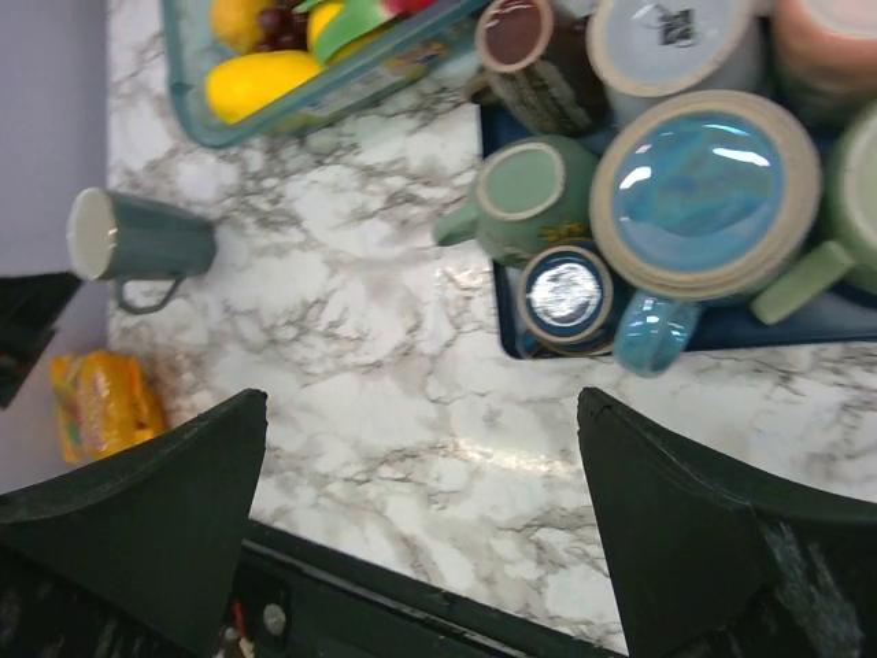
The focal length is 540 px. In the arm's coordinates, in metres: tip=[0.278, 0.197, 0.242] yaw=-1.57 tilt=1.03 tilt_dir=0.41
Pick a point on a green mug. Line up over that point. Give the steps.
Green mug: pixel (525, 206)
Where the gripper would land: (633, 372)
Gap right in the image ≈ -0.038 m
Gap up in the image ≈ 0.095 m
Image right, in the arm's axes = (cos(yaw), sin(yaw)) = (cos(-1.57), sin(-1.57)) = (0.001, -1.000)
Image up, in the arm's axes = (-sin(yaw), cos(yaw)) = (1.000, 0.001)
Move = gap right × image right + gap up × image up = -0.038 × (0.001, -1.000) + 0.095 × (1.000, 0.001) = (0.095, 0.038) m
Target = tip + move = (0.278, 0.197) + (0.095, 0.038) = (0.373, 0.235) m
Distance to move = √(0.095² + 0.038²) = 0.102 m
Lined up before the move (within 0.02 m)? 0.102 ≥ 0.02, so no
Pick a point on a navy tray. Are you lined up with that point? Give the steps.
Navy tray: pixel (842, 315)
Where the gripper would land: (633, 372)
Gap right in the image ≈ 0.108 m
Gap up in the image ≈ 0.031 m
Image right, in the arm's axes = (cos(yaw), sin(yaw)) = (cos(-1.57), sin(-1.57)) = (0.001, -1.000)
Image up, in the arm's axes = (-sin(yaw), cos(yaw)) = (1.000, 0.001)
Move = gap right × image right + gap up × image up = 0.108 × (0.001, -1.000) + 0.031 × (1.000, 0.001) = (0.031, -0.108) m
Target = tip + move = (0.278, 0.197) + (0.031, -0.108) = (0.309, 0.089) m
Distance to move = √(0.031² + (-0.108)²) = 0.112 m
Lined up (within 0.02 m)? 0.112 ≥ 0.02, so no
